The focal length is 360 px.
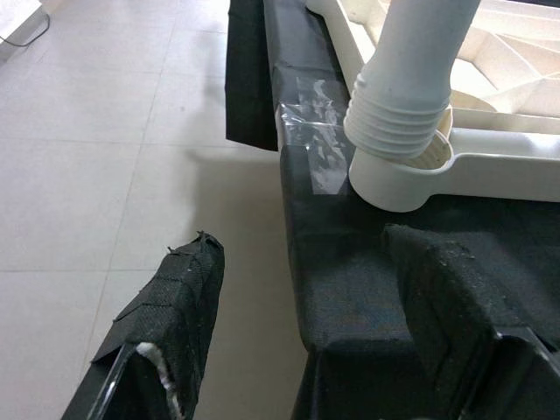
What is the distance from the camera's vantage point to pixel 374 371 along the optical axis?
16.0cm

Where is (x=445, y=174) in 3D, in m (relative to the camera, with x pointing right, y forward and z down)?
(0.093, 0.205, -0.021)

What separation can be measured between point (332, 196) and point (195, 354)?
0.16 meters

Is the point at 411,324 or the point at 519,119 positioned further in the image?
the point at 519,119

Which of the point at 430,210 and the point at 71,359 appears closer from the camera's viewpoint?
the point at 430,210

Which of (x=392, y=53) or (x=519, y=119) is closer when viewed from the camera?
(x=392, y=53)

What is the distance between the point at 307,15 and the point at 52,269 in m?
0.91

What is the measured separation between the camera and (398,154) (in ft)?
0.63

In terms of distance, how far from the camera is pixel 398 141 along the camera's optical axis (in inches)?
7.33

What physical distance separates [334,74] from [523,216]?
19.7 centimetres

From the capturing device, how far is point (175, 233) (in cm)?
105.5

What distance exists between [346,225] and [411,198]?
4.1 centimetres

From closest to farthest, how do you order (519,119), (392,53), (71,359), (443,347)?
(443,347), (392,53), (519,119), (71,359)

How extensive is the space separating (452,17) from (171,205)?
1.06m

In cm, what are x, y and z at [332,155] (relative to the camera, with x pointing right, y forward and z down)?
(3.4, 24.9, -3.9)

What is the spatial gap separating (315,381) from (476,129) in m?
0.20

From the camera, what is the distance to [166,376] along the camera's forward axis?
65 millimetres

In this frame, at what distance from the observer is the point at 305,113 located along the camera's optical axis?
0.28 m

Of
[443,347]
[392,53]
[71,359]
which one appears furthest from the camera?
[71,359]

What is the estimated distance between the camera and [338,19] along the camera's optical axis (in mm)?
357

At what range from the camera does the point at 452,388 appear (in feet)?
0.23

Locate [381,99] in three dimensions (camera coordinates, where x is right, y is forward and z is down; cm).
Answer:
(4.8, 17.7, -5.5)

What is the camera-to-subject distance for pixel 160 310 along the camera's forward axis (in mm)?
67
